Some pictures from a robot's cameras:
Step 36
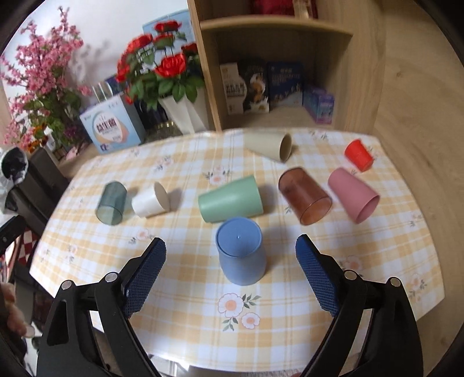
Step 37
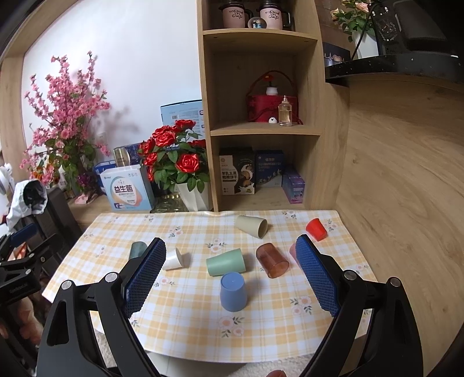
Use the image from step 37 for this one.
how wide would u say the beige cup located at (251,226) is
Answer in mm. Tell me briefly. Looks like 64 millimetres.
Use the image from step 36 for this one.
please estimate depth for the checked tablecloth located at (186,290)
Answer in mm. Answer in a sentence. Its depth is about 253 millimetres.
